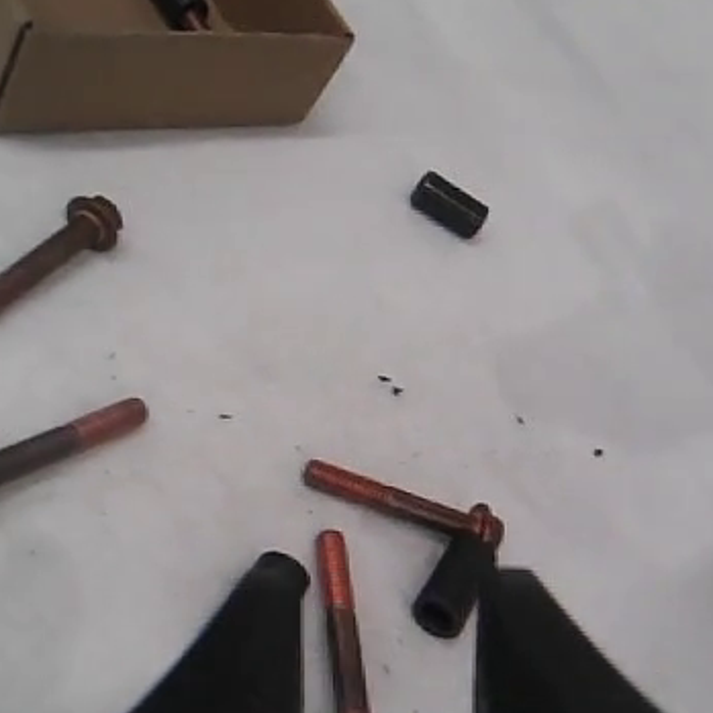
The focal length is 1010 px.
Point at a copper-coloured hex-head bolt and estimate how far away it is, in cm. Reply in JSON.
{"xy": [329, 479], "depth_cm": 33.9}
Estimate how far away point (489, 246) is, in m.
0.48
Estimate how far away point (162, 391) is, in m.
0.33
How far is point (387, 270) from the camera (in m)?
0.43
